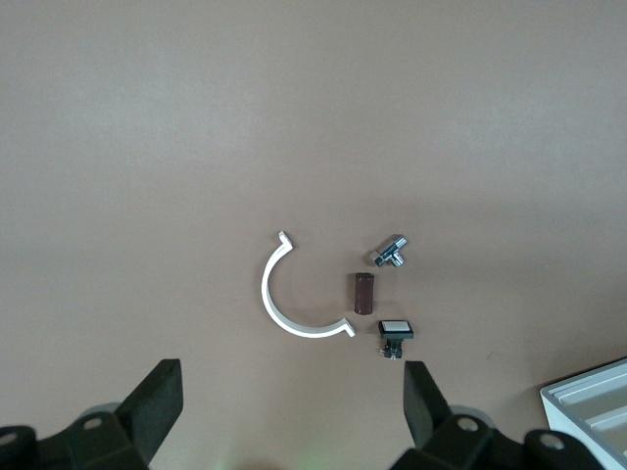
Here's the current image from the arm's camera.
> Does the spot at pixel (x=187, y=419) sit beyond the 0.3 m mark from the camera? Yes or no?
yes
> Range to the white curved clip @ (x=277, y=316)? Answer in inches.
~23.3 in
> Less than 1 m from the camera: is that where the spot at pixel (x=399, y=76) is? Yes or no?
yes
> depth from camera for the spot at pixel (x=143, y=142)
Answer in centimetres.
~54.7 cm
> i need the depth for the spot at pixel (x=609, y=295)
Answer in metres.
~0.629 m
